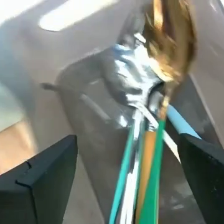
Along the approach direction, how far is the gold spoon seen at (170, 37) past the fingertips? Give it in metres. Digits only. 0.045
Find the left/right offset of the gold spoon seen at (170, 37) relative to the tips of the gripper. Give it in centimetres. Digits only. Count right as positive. +2.7
